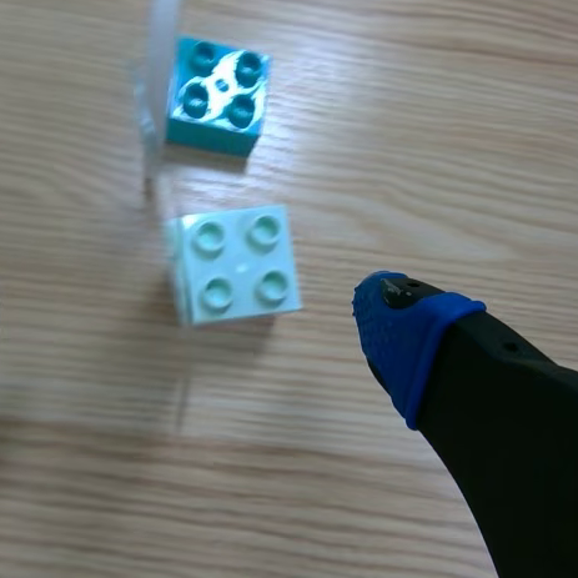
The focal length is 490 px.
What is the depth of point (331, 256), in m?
0.189
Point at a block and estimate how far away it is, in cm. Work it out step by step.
Location: (217, 96)
Edges: (209, 148), (226, 46)
Size in pixels = √((226 - 209)² + (148 - 46)²) = 103 px
Physical size ≈ 3.5 cm
Depth = focal length × physical size / size in pixels = 490 × 3.5 / 103 = 16.7 cm
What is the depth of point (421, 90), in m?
0.200
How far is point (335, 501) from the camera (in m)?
0.175
